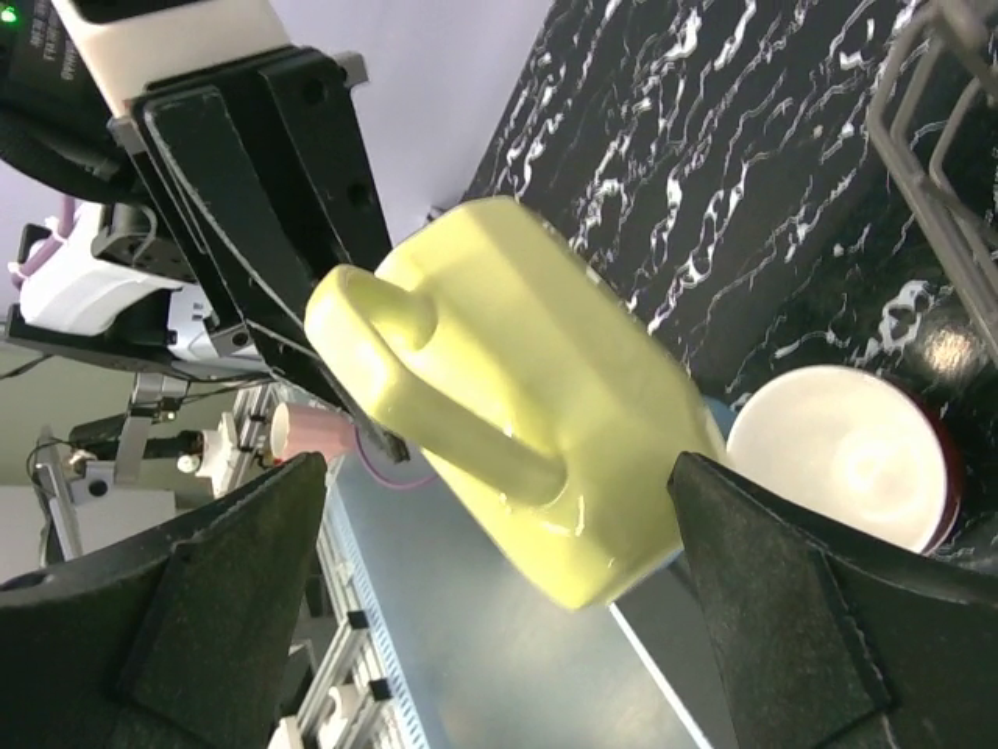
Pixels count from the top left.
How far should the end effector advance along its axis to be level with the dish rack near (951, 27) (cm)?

16.9

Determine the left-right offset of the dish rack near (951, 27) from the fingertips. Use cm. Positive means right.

17.3

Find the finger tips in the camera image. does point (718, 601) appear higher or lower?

lower

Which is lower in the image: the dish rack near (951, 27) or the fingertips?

the fingertips

